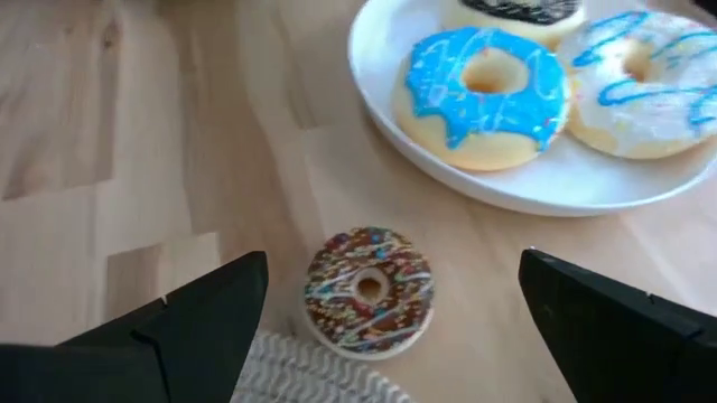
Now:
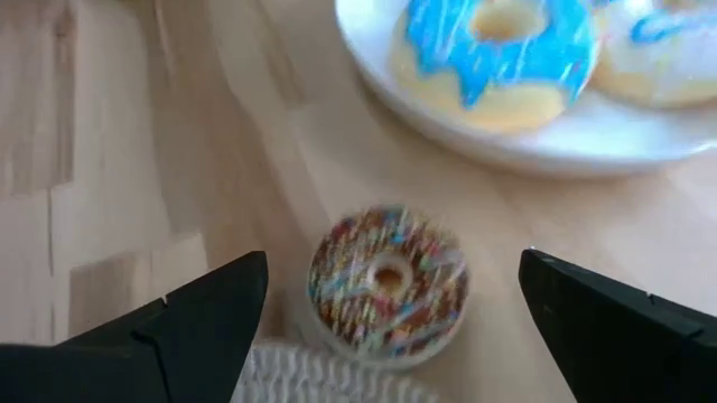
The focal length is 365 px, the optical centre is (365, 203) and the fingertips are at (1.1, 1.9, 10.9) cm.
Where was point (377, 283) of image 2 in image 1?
[359, 290]
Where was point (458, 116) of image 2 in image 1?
[444, 155]
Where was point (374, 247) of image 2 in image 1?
[360, 261]
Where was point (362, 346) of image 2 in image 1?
[341, 340]
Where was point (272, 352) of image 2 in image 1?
[269, 337]
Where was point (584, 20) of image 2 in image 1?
[559, 81]
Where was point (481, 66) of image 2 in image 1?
[466, 115]
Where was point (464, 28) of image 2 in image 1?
[456, 77]
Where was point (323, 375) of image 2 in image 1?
[307, 360]
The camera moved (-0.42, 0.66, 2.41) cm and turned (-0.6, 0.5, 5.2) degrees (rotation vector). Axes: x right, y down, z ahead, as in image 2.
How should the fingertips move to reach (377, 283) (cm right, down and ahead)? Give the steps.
Same point in image 1: (359, 290)
Lens distortion: small, but the parallax is too slight for a reliable depth
Estimated depth ≈ 10.5 cm
Right of the camera = (x - centre x) × depth / focal length = (377 - 365) × 10.5 / 365 = 0.3 cm
Down from the camera = (y - centre y) × depth / focal length = (283 - 203) × 10.5 / 365 = 2.3 cm
From the fingertips = (right, down, depth) - fingertips = (0.3, 2.3, 10.5) - (1.1, 1.9, 10.9) = (-0.8, 0.4, -0.4) cm
Between the fingers? yes
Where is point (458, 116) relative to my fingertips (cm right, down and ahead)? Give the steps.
Same point in image 1: (444, 155)
Lens distortion: small
Corrected for the turn = (444, 155) rotated by (0.6, -0.5, -5.2) degrees = (436, 144)
Disparity in y = 144 - 116 = 28 px
Pixels from centre = 144 - 203 = -59 px
Depth = (focal length × move down - pixels from centre × move ahead) / disparity = (365 × 0.66 - (-59) × 2.41) / 28 = (240.9 - (-142.19)) / 28 = 383.09 / 28 = 13.7 cm
Right of the camera = (x - centre x) × depth / focal length = (458 - 365) × 13.7 / 365 = 3.5 cm
Down from the camera = (y - centre y) × depth / focal length = (116 - 203) × 13.7 / 365 = -3.3 cm
From the fingertips = (right, down, depth) - fingertips = (3.5, -3.3, 13.7) - (1.1, 1.9, 10.9) = (2.4, -5.2, 2.8) cm
Between the fingers? no
